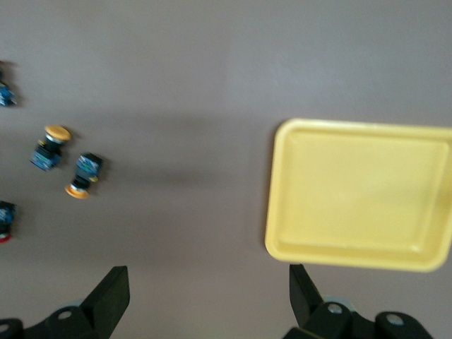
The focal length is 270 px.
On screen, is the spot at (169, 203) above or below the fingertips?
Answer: above
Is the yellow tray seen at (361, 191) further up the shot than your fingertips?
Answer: yes
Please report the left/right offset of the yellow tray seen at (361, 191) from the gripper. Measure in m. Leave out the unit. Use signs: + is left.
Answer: -0.262
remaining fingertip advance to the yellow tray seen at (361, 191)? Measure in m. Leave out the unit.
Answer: 0.337
